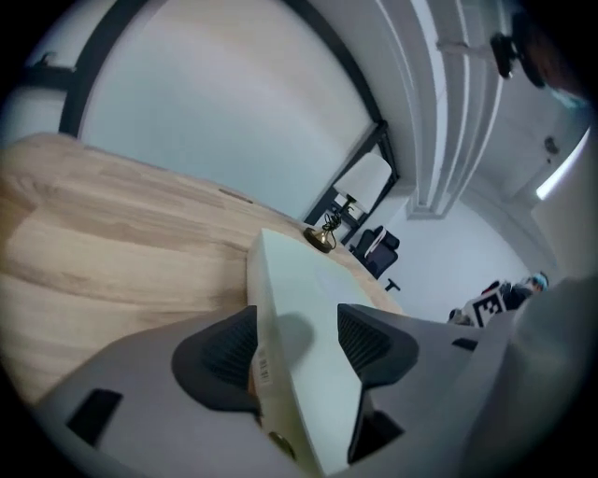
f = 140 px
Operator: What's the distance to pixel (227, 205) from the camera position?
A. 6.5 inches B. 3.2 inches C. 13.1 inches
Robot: C
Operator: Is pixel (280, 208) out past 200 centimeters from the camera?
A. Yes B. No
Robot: B
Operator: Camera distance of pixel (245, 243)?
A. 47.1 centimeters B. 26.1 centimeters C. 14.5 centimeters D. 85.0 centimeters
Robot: B
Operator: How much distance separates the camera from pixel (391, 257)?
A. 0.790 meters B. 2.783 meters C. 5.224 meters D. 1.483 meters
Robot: D
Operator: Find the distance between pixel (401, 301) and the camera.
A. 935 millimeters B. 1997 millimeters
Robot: B
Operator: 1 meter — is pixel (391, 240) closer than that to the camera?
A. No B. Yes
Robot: A
